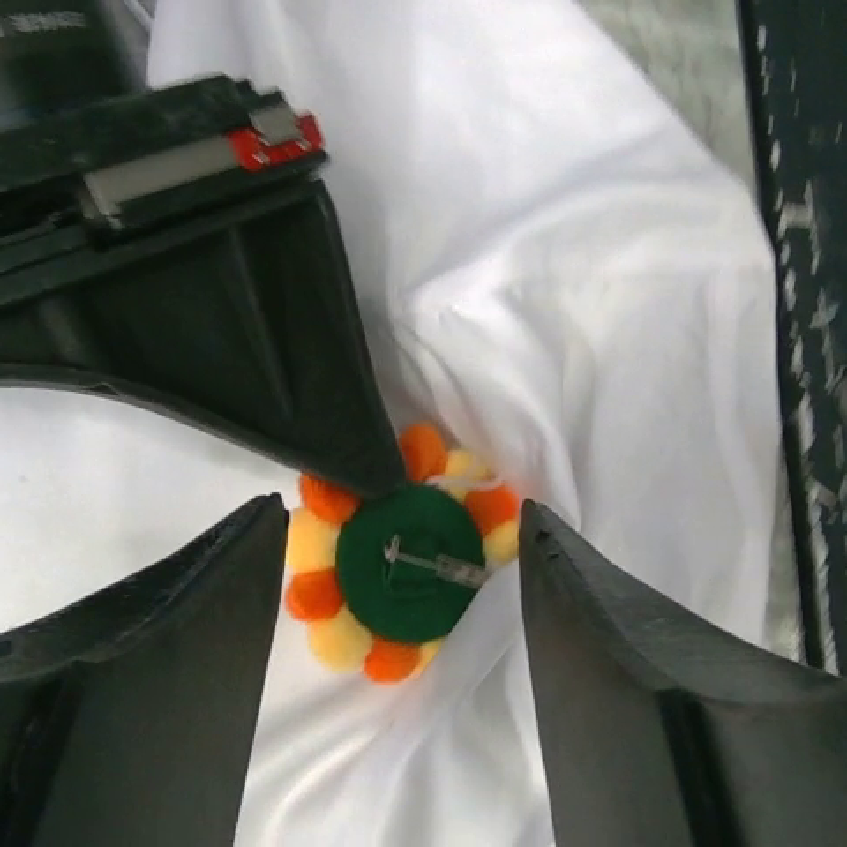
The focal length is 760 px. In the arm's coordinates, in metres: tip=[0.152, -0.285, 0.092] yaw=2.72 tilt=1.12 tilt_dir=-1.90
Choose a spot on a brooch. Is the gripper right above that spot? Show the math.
Brooch: pixel (406, 560)
Where the gripper would land: (445, 539)
Gap right in the picture ≈ -0.009 m
Gap up in the picture ≈ -0.006 m
Picture right, in the arm's axes = (cos(yaw), sin(yaw)) = (cos(2.72), sin(2.72)) = (-0.912, 0.409)
Picture up, in the arm's axes = (-sin(yaw), cos(yaw)) = (-0.409, -0.912)
Move = gap right × picture right + gap up × picture up = -0.009 × (-0.912, 0.409) + (-0.006) × (-0.409, -0.912) = (0.011, 0.002) m
Goal = tip + move = (0.152, -0.285) + (0.011, 0.002) = (0.163, -0.283) m
Distance to move = √(0.011² + 0.002²) = 0.011 m
Lined up (within 0.02 m)? 0.011 < 0.02, so yes
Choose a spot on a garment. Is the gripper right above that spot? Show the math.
Garment: pixel (567, 265)
Where the gripper would land: (445, 539)
Gap right in the picture ≈ 0.034 m
Gap up in the picture ≈ 0.076 m
Picture right, in the arm's axes = (cos(yaw), sin(yaw)) = (cos(2.72), sin(2.72)) = (-0.912, 0.409)
Picture up, in the arm's axes = (-sin(yaw), cos(yaw)) = (-0.409, -0.912)
Move = gap right × picture right + gap up × picture up = 0.034 × (-0.912, 0.409) + 0.076 × (-0.409, -0.912) = (-0.062, -0.055) m
Goal = tip + move = (0.152, -0.285) + (-0.062, -0.055) = (0.090, -0.340) m
Distance to move = √((-0.062)² + (-0.055)²) = 0.083 m
Lined up (within 0.02 m)? 0.083 ≥ 0.02, so no
